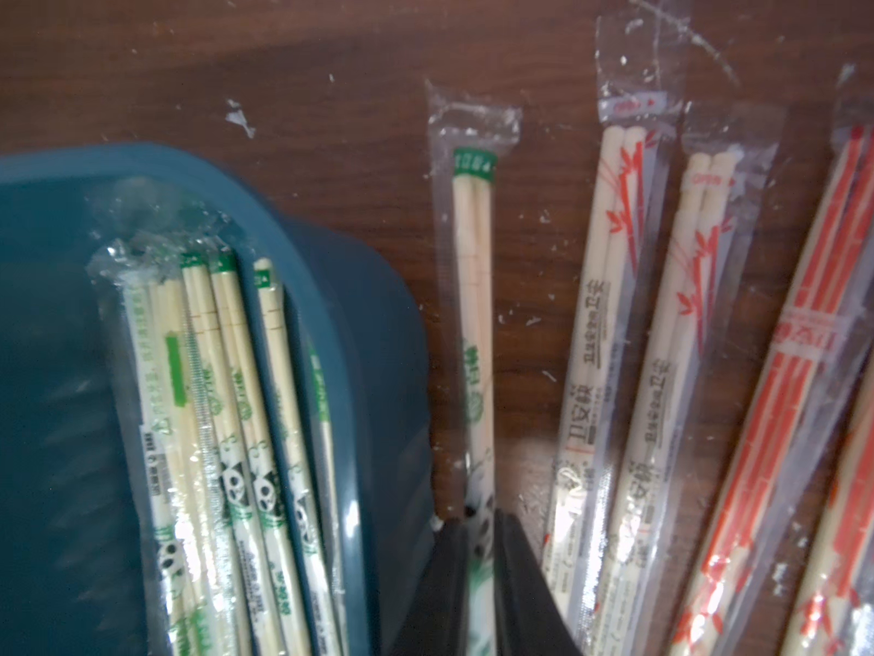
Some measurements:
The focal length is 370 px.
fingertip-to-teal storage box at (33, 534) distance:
7 inches.
